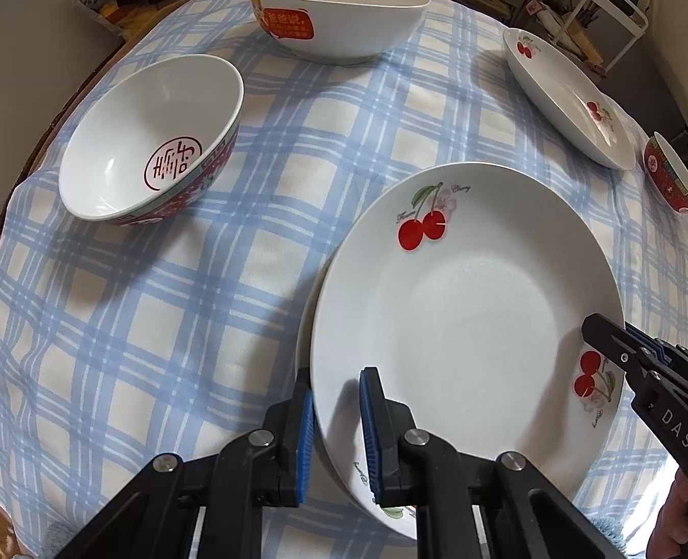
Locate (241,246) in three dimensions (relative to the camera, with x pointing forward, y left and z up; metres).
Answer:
(0.155, 0.052, 0.017)

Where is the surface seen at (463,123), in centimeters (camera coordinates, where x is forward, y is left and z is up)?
(19.6, -8.6, 11.3)

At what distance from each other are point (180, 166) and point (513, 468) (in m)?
0.210

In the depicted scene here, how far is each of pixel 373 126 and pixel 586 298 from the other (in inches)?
6.69

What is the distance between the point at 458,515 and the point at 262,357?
0.117 m

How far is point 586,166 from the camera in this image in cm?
20.7

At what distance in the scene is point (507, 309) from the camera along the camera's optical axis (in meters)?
0.153

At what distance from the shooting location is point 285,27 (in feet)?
0.512

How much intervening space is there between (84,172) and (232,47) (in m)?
0.157

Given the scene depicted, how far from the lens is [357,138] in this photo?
177mm

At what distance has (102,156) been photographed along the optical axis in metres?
0.140

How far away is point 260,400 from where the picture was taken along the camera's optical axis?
5.55 inches

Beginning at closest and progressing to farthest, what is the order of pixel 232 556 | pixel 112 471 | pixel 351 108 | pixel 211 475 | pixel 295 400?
pixel 232 556
pixel 211 475
pixel 295 400
pixel 112 471
pixel 351 108

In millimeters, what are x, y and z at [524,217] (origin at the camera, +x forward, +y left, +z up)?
(153, -100, 35)

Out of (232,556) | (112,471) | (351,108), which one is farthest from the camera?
(351,108)

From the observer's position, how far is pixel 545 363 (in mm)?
149

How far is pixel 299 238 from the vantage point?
160mm

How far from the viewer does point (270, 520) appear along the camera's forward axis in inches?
4.98

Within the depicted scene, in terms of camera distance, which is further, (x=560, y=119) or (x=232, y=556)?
(x=560, y=119)

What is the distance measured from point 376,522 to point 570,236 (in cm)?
19.6

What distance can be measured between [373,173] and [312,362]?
117 mm

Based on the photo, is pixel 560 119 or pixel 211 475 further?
pixel 560 119

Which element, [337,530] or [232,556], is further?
[337,530]
